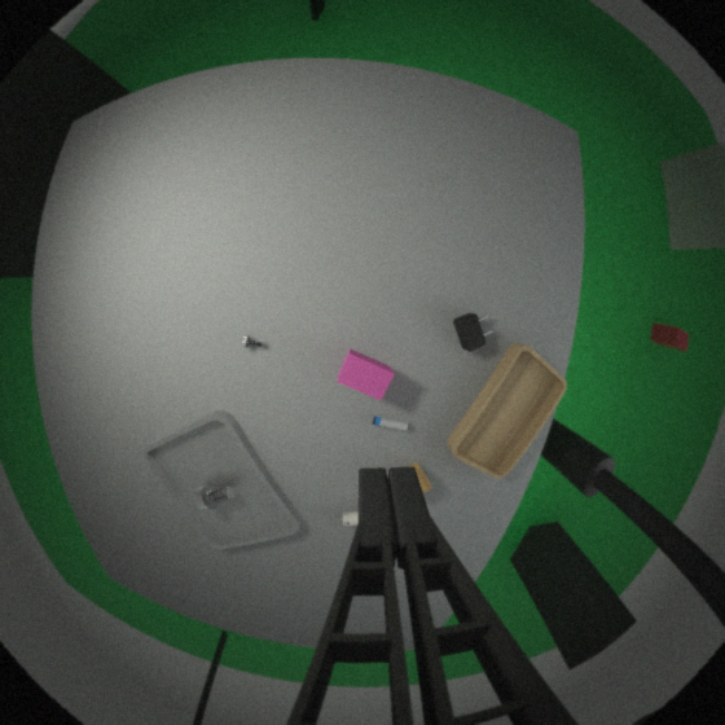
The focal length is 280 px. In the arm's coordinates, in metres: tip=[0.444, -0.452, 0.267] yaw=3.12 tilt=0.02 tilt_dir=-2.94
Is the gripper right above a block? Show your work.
Block: pixel (365, 374)
Spot straight below the gripper: (366, 369)
Offset right in the picture ≈ -0.001 m
Offset up in the picture ≈ -0.006 m
Picture right, in the arm's axes = (cos(yaw), sin(yaw)) = (cos(3.12), sin(3.12)) = (-1.000, 0.022)
Picture up, in the arm's axes = (-sin(yaw), cos(yaw)) = (-0.022, -1.000)
Move = offset right × picture right + offset up × picture up = -0.001 × (-1.000, 0.022) + (-0.006) × (-0.022, -1.000) = (0.001, 0.006) m
Goal = tip + move = (0.444, -0.452) + (0.001, 0.006) = (0.445, -0.446) m
Length of the move = √(0.001² + 0.006²) = 0.006 m
Lined up (within 0.02 m)? 0.006 < 0.02, so yes
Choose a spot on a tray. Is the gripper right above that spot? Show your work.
Tray: pixel (508, 412)
Spot straight below the gripper: (366, 369)
Offset right in the picture ≈ 0.195 m
Offset up in the picture ≈ -0.071 m
Picture right, in the arm's axes = (cos(yaw), sin(yaw)) = (cos(3.12), sin(3.12)) = (-1.000, 0.022)
Picture up, in the arm's axes = (-sin(yaw), cos(yaw)) = (-0.022, -1.000)
Move = offset right × picture right + offset up × picture up = 0.195 × (-1.000, 0.022) + (-0.071) × (-0.022, -1.000) = (-0.193, 0.075) m
Goal = tip + move = (0.444, -0.452) + (-0.193, 0.075) = (0.251, -0.377) m
Length of the move = √((-0.193)² + 0.075²) = 0.207 m
Lined up (within 0.02 m)? 0.207 ≥ 0.02, so no
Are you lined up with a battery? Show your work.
Battery: pixel (389, 423)
Spot straight below the gripper: (366, 369)
Offset right in the picture ≈ 0.028 m
Offset up in the picture ≈ -0.074 m
Picture right, in the arm's axes = (cos(yaw), sin(yaw)) = (cos(3.12), sin(3.12)) = (-1.000, 0.022)
Picture up, in the arm's axes = (-sin(yaw), cos(yaw)) = (-0.022, -1.000)
Move = offset right × picture right + offset up × picture up = 0.028 × (-1.000, 0.022) + (-0.074) × (-0.022, -1.000) = (-0.026, 0.075) m
Goal = tip + move = (0.444, -0.452) + (-0.026, 0.075) = (0.418, -0.377) m
Length of the move = √((-0.026)² + 0.075²) = 0.079 m
Lined up (within 0.02 m)? 0.079 ≥ 0.02, so no
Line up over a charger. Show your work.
Charger: pixel (470, 332)
Spot straight below the gripper: (366, 369)
Offset right in the picture ≈ 0.118 m
Offset up in the picture ≈ 0.039 m
Picture right, in the arm's axes = (cos(yaw), sin(yaw)) = (cos(3.12), sin(3.12)) = (-1.000, 0.022)
Picture up, in the arm's axes = (-sin(yaw), cos(yaw)) = (-0.022, -1.000)
Move = offset right × picture right + offset up × picture up = 0.118 × (-1.000, 0.022) + 0.039 × (-0.022, -1.000) = (-0.119, -0.036) m
Goal = tip + move = (0.444, -0.452) + (-0.119, -0.036) = (0.325, -0.488) m
Length of the move = √((-0.119)² + (-0.036)²) = 0.124 m
Lined up before the move (within 0.02 m)? 0.124 ≥ 0.02, so no
